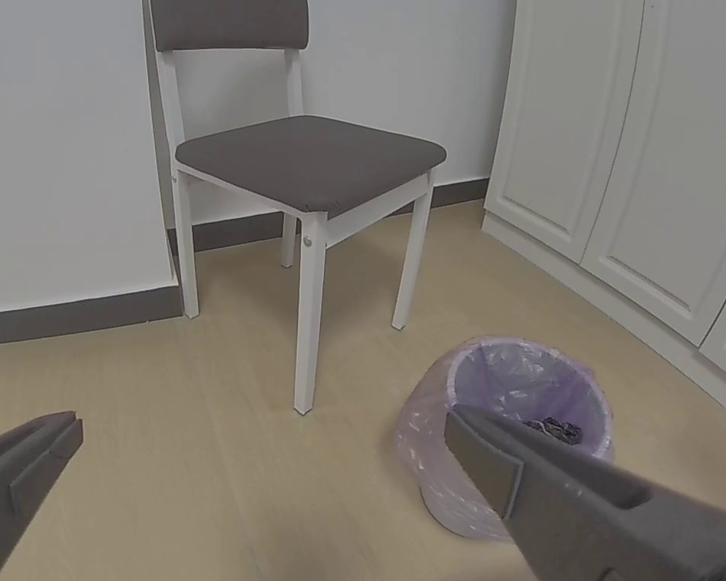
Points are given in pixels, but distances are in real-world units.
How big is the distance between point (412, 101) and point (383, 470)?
3.553 ft

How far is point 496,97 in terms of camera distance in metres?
1.420

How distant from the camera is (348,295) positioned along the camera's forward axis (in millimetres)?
1048

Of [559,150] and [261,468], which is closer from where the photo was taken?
[261,468]

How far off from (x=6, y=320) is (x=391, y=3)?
4.373 feet

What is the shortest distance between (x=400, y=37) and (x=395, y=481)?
1156 mm

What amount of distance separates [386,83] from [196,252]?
79.0 centimetres

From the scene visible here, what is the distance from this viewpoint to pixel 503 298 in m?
1.122

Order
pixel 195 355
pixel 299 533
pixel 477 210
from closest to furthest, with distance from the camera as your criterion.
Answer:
pixel 299 533, pixel 195 355, pixel 477 210

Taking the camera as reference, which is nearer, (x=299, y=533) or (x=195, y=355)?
(x=299, y=533)

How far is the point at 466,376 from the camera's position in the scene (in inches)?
21.98

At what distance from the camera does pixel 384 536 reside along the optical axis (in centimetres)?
57.5

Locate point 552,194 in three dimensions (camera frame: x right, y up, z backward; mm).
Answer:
(572, 262, -1146)

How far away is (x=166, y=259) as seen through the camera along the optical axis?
787 millimetres

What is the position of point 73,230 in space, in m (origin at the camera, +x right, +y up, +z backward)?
(-0.567, 0.104, -0.642)

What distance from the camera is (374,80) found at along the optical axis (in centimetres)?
112.0

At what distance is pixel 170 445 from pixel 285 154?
532mm

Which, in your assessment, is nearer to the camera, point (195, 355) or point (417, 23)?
point (195, 355)

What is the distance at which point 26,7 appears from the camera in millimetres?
385

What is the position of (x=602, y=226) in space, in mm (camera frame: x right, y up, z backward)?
(660, 151, -1037)

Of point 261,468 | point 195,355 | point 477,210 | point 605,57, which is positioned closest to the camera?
point 261,468

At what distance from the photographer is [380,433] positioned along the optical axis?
72.9 centimetres

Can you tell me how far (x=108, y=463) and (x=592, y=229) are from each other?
1.251 metres
